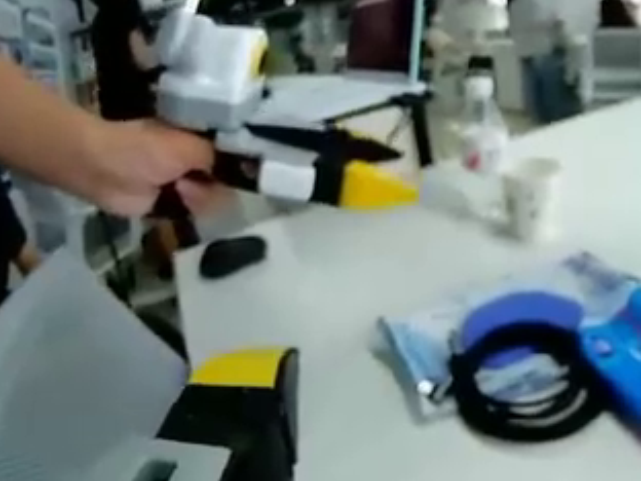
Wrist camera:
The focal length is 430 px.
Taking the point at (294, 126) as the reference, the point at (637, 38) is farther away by 1.69 m.
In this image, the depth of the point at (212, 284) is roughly 0.54 m.
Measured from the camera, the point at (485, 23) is 4.71 m away.
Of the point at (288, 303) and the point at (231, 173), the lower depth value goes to the point at (231, 173).
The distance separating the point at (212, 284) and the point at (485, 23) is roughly 5.45 m.
